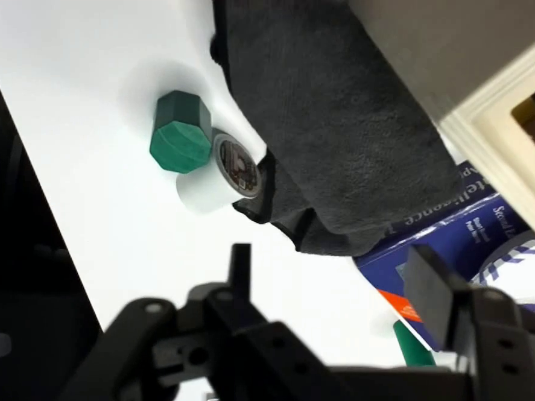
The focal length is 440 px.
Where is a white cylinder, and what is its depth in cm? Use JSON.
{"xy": [221, 183], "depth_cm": 29.8}
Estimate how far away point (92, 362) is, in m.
0.10
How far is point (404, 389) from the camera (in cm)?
9.0
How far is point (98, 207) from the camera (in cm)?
36.5
